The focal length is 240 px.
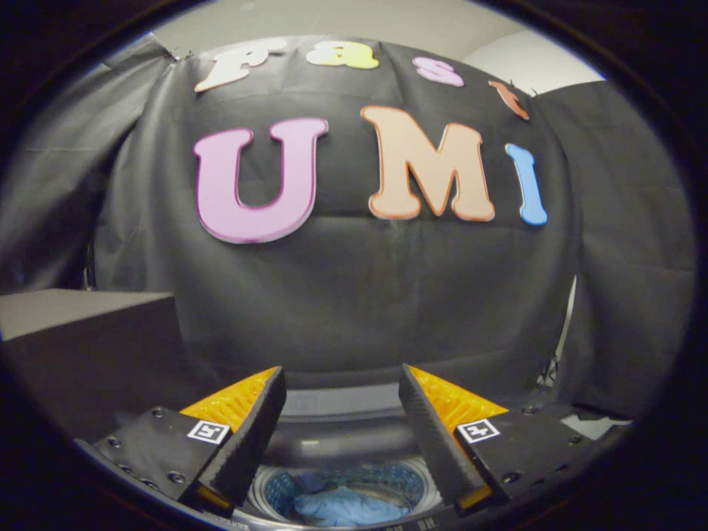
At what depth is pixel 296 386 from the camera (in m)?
0.393

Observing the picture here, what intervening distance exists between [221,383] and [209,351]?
0.082 meters

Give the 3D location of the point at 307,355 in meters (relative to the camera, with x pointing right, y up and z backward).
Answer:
(-0.083, -0.181, -0.395)

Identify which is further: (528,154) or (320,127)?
(528,154)

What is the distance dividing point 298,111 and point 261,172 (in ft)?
0.561

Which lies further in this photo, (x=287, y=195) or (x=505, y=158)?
(x=505, y=158)

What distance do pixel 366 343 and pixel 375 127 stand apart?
46.2cm

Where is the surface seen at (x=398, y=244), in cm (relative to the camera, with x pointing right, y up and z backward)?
(7.6, 4.1, -40.6)

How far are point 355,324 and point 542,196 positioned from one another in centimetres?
59.8

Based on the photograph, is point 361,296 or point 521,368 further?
point 521,368

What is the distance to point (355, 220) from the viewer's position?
1.296ft

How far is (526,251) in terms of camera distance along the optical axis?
1.486 ft

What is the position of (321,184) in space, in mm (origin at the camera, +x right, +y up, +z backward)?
(-53, 157, -385)

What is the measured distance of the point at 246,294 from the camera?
0.382 metres

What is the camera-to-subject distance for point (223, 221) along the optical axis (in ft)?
1.220

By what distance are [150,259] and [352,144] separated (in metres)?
0.467

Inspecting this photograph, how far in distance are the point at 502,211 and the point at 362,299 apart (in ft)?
1.208

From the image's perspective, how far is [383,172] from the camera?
0.393 m

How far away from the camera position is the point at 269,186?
37.9 centimetres

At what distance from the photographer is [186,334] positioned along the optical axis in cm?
36.6

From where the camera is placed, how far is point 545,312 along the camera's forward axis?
18.40 inches
